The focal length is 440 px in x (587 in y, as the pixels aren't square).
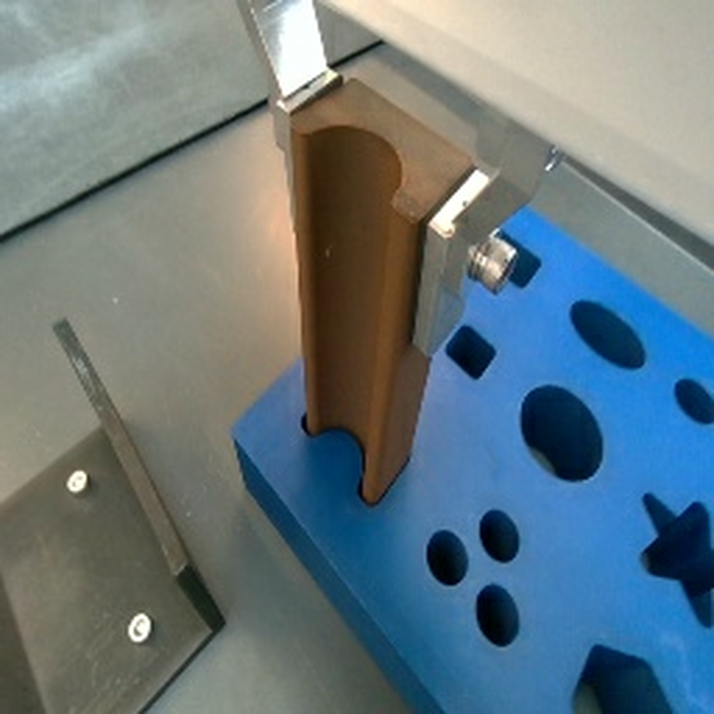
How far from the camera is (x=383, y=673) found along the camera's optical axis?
0.683 ft

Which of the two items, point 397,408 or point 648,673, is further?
point 648,673

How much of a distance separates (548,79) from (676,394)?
0.787 ft

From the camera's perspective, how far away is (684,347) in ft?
0.828

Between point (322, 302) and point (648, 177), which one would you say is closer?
point (648, 177)

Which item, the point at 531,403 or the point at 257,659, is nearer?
the point at 257,659

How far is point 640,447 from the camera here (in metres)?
0.220

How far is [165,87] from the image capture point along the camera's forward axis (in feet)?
1.266

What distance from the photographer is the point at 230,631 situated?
217mm

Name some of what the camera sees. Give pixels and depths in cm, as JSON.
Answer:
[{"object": "board", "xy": [531, 601], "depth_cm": 18.3}]

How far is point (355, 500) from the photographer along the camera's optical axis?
20.0cm

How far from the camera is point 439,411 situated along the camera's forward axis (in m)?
0.224

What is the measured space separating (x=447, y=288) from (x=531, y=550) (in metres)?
0.126

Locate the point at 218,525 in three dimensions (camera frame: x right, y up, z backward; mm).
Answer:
(-72, -71, -241)

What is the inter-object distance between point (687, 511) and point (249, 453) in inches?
8.47

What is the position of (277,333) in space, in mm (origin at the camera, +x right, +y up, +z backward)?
(-50, 12, -305)

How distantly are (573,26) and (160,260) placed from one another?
0.320 metres

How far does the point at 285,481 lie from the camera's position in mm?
203
